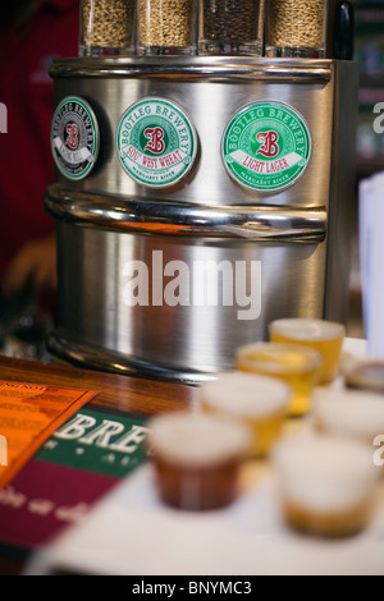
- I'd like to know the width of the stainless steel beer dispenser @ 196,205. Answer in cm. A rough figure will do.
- 34 cm
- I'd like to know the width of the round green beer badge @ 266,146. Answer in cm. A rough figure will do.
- 8 cm
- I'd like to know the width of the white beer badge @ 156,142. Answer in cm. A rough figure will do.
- 8 cm
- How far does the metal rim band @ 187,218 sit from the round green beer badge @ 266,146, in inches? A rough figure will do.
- 4 in
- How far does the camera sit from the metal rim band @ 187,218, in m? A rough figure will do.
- 1.11 m
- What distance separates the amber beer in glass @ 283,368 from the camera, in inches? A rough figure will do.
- 34 in
